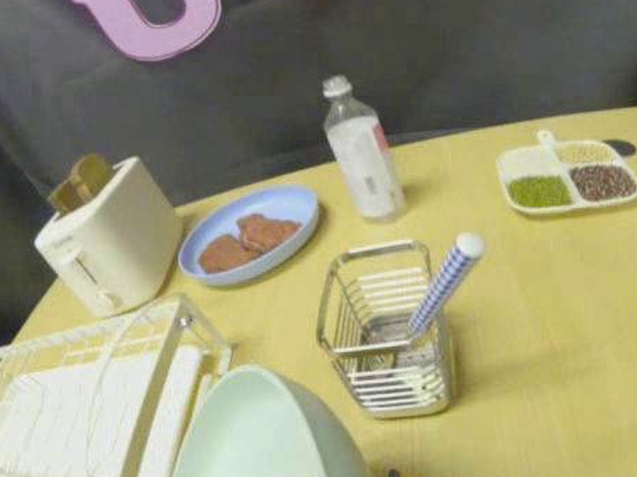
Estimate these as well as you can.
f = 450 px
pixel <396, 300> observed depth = 37.2 centimeters
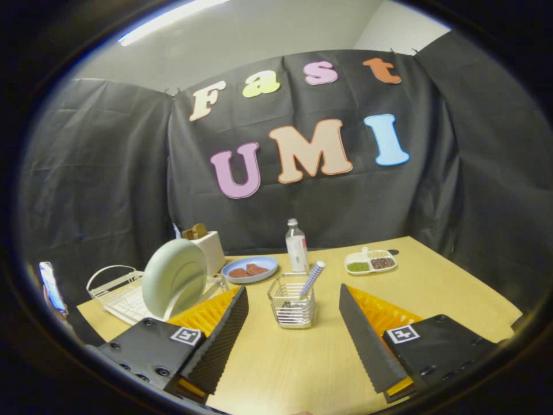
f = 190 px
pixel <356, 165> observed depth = 81.9 centimeters
